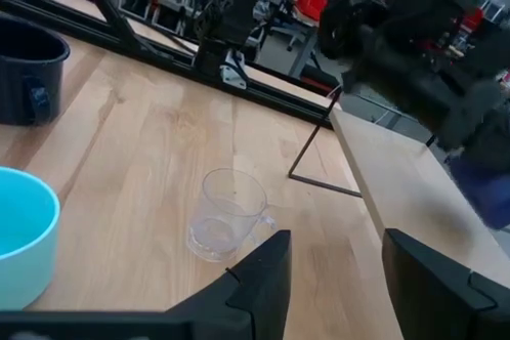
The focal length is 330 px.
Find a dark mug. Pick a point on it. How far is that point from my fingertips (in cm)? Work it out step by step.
Where the fingertips would meet: at (336, 242), depth ≈ 10.9 cm
Dark mug: at (29, 102), depth ≈ 36.8 cm
Ahead = object depth − fingertip depth = 36.8 − 10.9 = 25.9 cm
Right of the fingertips ≈ -32.0 cm
Down from the fingertips ≈ -11.2 cm
Distance = √(ahead² + right² + down²) = √(25.9² + (-32.0)² + (-11.2)²) = 42.7 cm
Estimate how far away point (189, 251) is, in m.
0.373
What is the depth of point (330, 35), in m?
0.358
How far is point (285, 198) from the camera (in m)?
0.524
